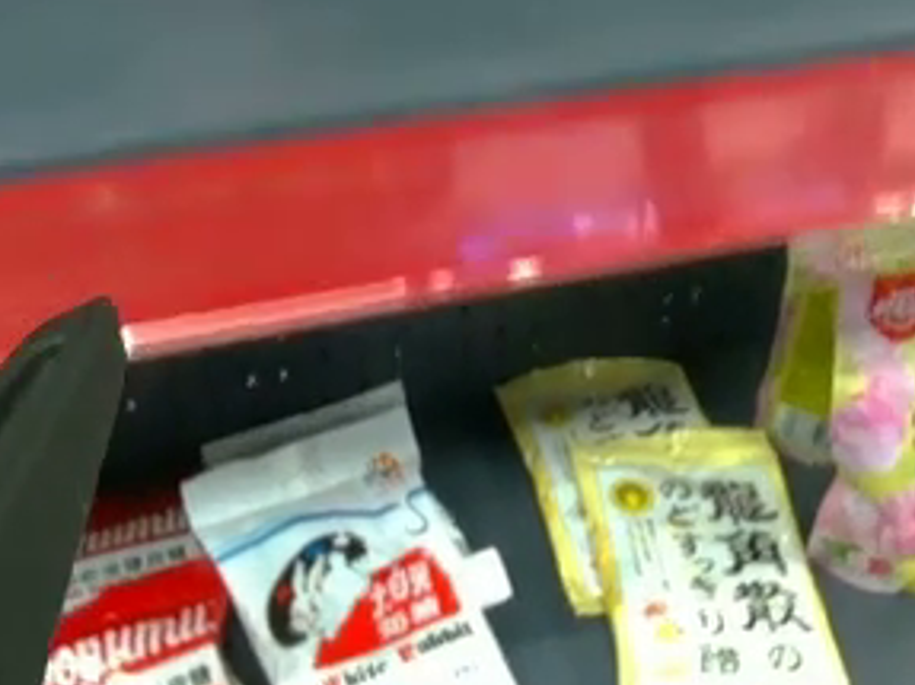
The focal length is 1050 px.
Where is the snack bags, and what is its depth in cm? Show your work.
Position in the image: (715, 562)
Endpoints: (603, 592), (804, 556)
Apparent span = sqrt((804 - 603)^2 + (592 - 556)^2) = 204 px
Real span ≈ 12.5 cm
Distance from the camera = focal length * real span / apparent span = 1050 * 12.5 / 204 = 64.3 cm
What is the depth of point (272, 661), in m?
0.562
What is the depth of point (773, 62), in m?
0.247
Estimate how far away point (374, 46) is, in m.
0.251
